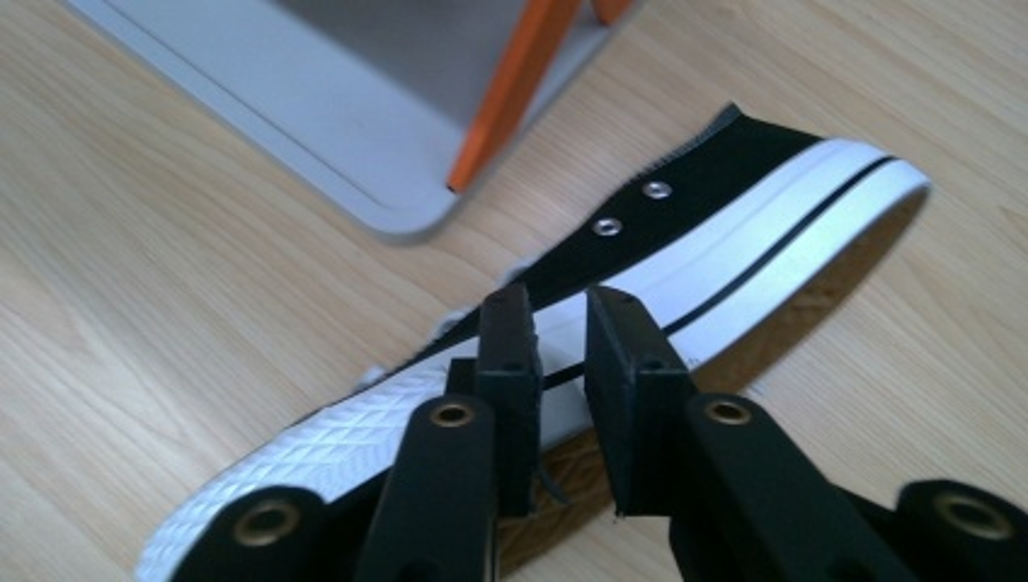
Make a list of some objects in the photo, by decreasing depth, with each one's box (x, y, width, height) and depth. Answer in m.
gray plastic tray: [68, 0, 543, 238], 0.217 m
orange wooden leg: [449, 0, 130, 192], 0.168 m

